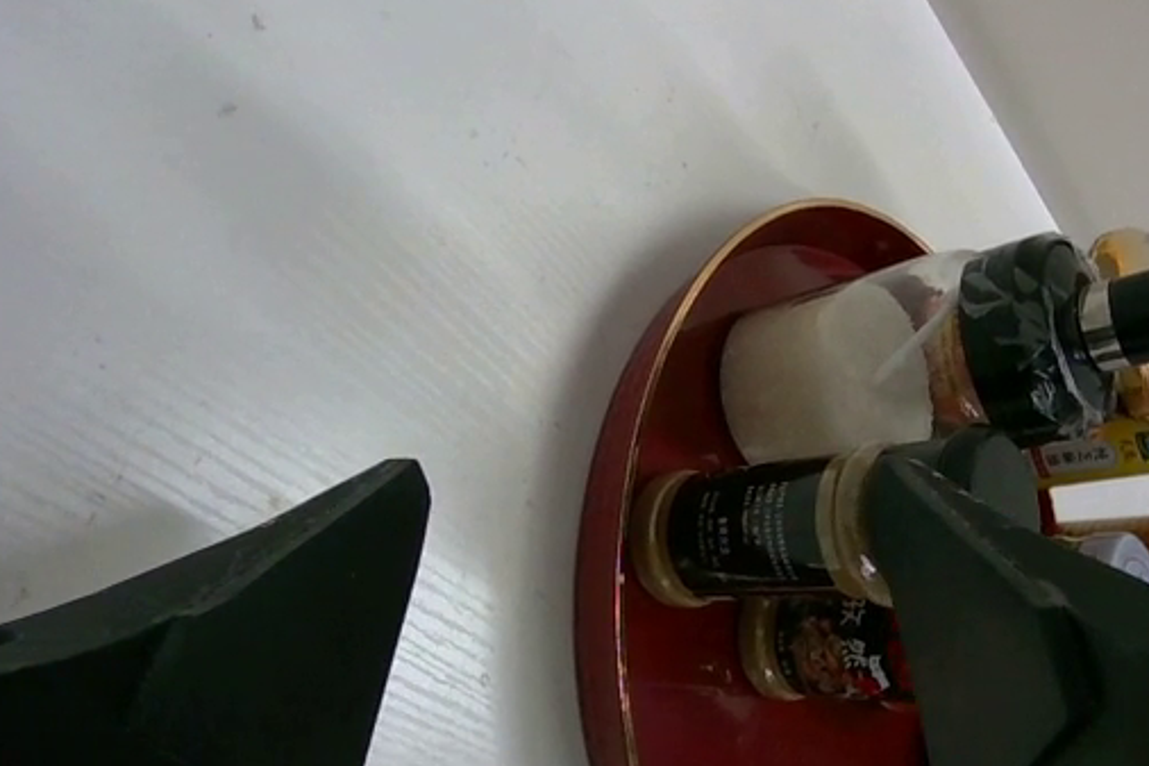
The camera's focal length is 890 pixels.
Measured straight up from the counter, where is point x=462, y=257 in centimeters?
around 0.0 cm
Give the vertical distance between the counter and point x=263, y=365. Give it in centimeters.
around 0.0 cm
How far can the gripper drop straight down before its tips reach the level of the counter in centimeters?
around 8.5 cm
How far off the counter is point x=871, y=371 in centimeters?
around 6.2 cm
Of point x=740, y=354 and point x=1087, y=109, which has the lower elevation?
point x=740, y=354
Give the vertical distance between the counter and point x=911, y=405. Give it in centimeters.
around 7.2 cm
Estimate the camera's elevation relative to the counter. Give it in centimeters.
around 19.0 cm
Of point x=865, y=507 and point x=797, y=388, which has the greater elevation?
point x=865, y=507
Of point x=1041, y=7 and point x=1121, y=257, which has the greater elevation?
point x=1121, y=257
